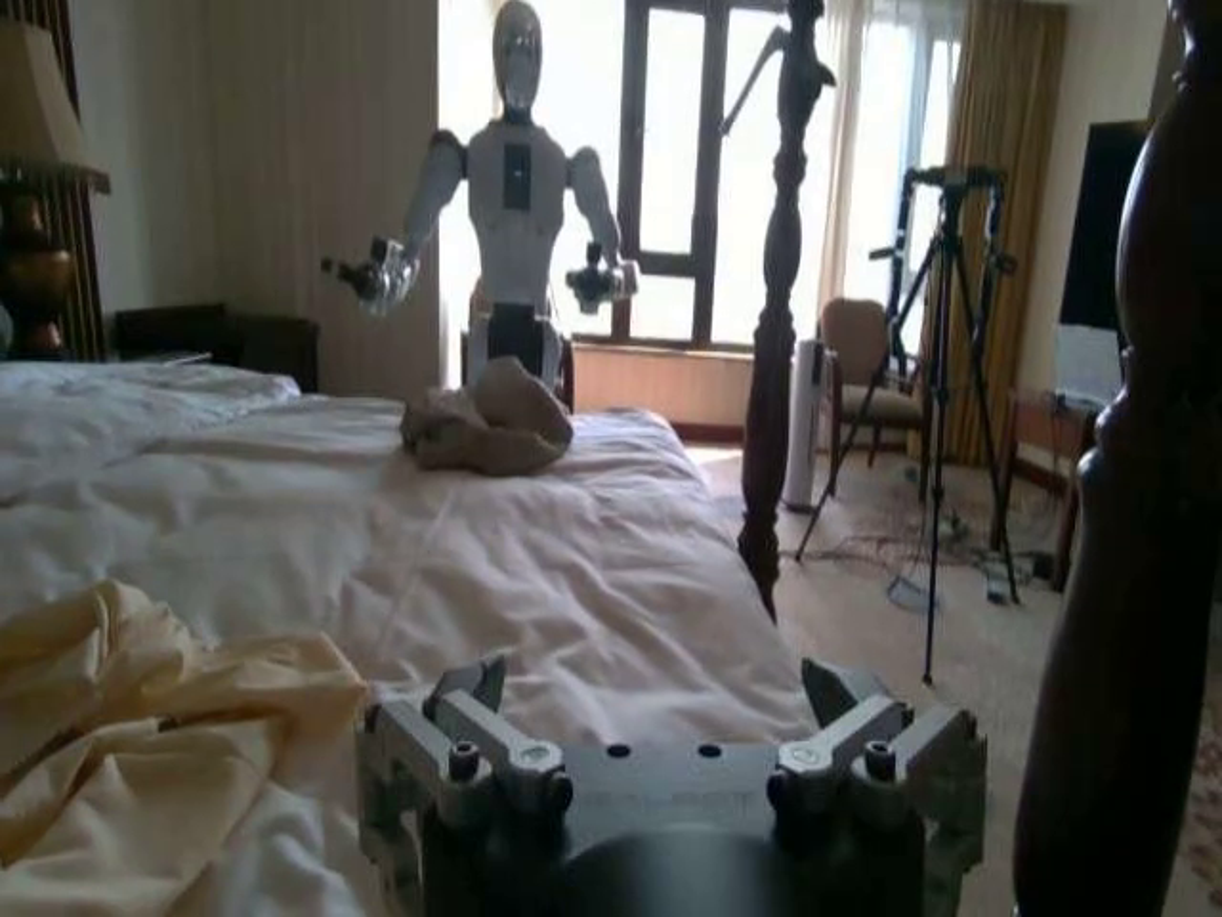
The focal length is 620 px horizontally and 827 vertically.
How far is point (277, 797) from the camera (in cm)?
43.5
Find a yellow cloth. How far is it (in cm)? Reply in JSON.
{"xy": [142, 734], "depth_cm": 42.4}
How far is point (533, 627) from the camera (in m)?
0.639
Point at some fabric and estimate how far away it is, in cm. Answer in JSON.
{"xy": [443, 430], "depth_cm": 119.3}
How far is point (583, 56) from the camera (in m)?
4.355
